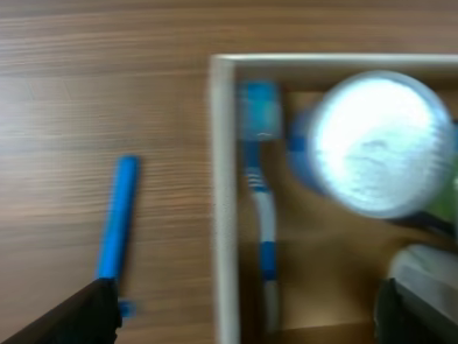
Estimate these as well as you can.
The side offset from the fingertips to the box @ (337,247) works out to 3 inches right.
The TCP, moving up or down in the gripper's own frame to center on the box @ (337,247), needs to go 4 inches down.
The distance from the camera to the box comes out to 11 inches.
